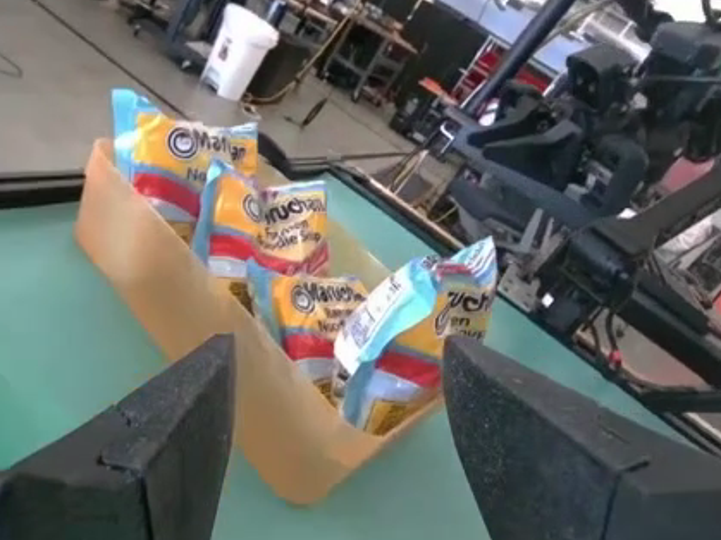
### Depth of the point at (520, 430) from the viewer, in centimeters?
8.0 cm

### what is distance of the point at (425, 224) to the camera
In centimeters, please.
82.3 cm

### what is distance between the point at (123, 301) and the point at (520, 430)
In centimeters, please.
30.0 cm

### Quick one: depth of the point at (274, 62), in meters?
4.234 m

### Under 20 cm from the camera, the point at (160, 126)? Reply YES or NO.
NO

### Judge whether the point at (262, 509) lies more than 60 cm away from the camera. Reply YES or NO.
NO

